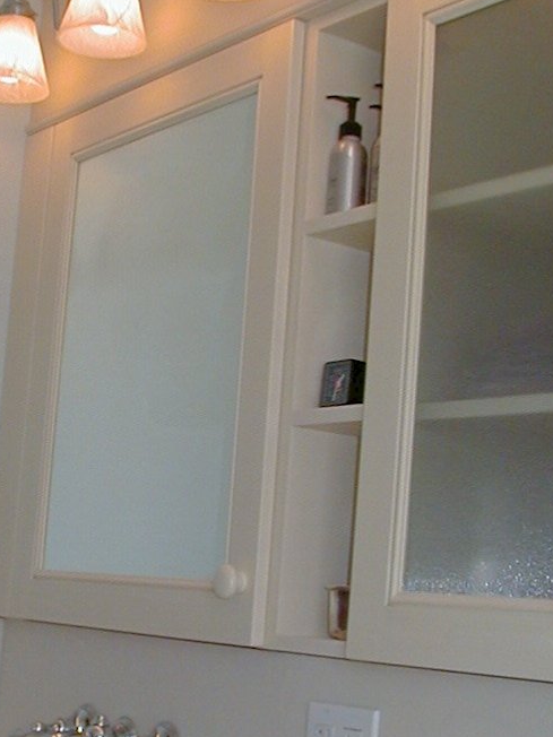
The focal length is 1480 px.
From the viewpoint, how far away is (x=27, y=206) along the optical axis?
2790 millimetres

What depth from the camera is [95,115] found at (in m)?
2.58

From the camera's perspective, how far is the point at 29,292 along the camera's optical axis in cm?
271

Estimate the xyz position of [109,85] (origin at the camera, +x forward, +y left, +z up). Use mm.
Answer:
(2536, 286, 483)

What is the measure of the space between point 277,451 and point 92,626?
1.67 ft

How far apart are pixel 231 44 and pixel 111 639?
98 cm

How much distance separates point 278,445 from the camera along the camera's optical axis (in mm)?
2040

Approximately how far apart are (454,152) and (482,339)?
0.81 feet

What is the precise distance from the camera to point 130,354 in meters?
2.39

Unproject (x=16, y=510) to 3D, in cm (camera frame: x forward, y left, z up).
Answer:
(262, 46, -25)

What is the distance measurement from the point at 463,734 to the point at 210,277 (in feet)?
2.60

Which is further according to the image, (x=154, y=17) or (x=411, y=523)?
(x=154, y=17)

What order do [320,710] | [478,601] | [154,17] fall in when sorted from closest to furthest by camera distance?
[478,601], [320,710], [154,17]

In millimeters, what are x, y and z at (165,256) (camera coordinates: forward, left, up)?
(2342, 175, 177)

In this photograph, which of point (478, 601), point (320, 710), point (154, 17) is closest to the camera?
point (478, 601)

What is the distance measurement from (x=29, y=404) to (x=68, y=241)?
0.98 feet

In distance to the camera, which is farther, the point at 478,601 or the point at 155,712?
the point at 155,712

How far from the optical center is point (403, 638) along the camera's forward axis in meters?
1.72

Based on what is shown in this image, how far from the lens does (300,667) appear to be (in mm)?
2052

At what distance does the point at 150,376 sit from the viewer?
2.33m

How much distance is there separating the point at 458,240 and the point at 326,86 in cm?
44

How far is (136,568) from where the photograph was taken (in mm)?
2267

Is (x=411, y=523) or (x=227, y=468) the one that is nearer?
(x=411, y=523)
